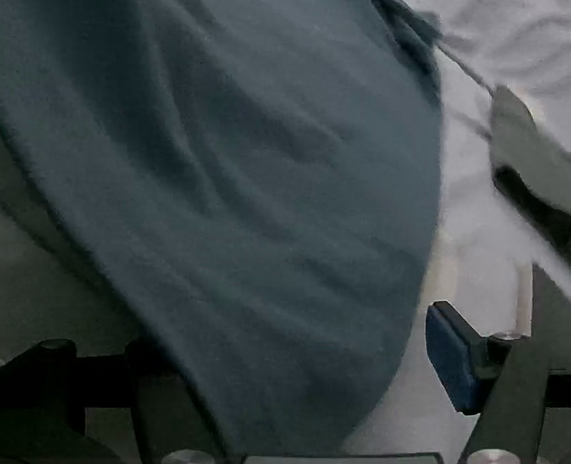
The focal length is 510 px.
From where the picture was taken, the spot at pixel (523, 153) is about 43.4 cm away.
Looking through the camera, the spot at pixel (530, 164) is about 42.2 cm away.
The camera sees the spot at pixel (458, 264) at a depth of 27.6 cm.
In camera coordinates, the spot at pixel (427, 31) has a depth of 49.4 cm.
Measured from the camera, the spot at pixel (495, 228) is 34.1 cm away.
